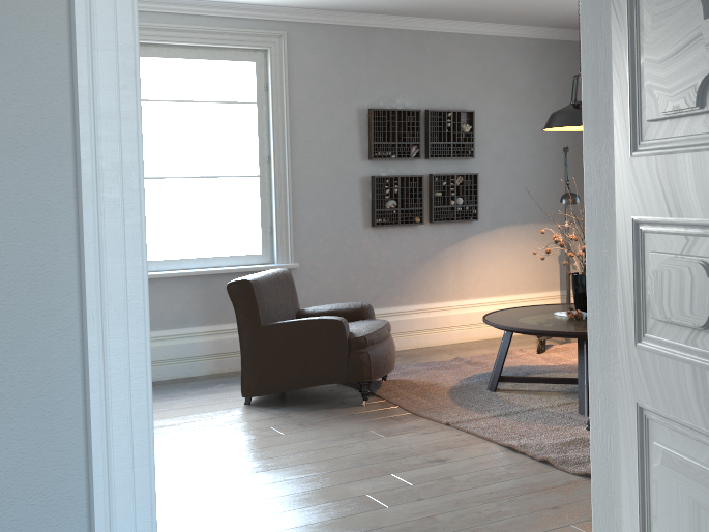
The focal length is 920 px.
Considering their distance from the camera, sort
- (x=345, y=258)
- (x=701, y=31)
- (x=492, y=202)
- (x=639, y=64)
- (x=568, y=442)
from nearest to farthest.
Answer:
(x=701, y=31) < (x=639, y=64) < (x=568, y=442) < (x=345, y=258) < (x=492, y=202)

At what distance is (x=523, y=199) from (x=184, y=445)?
4296 millimetres

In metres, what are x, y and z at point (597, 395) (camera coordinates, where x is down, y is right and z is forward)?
(0.39, 0.73, 2.76)

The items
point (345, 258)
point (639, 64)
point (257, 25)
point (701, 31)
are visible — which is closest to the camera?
point (701, 31)

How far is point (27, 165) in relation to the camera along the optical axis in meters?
1.82

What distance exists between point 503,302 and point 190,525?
15.7 ft

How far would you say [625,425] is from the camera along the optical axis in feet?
8.57

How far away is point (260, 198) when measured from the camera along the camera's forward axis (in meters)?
7.05

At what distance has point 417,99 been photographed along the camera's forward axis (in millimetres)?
7590

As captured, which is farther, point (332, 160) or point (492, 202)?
point (492, 202)

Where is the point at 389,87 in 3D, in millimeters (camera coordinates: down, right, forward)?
(-1466, 289, 7465)

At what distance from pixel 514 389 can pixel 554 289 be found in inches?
103

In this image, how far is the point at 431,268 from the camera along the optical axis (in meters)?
7.74

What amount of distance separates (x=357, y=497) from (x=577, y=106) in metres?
2.83

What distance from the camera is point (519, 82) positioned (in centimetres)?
806

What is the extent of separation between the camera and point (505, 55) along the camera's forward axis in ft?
26.2

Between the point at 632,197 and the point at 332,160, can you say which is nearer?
the point at 632,197

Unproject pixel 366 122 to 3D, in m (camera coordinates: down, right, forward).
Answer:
(-1.16, 0.10, 7.39)

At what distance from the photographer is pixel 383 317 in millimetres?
7536

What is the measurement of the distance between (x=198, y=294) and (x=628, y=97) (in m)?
4.80

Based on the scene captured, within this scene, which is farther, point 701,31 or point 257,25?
point 257,25

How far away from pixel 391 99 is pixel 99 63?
5.77 meters

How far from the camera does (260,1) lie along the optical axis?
22.0 ft
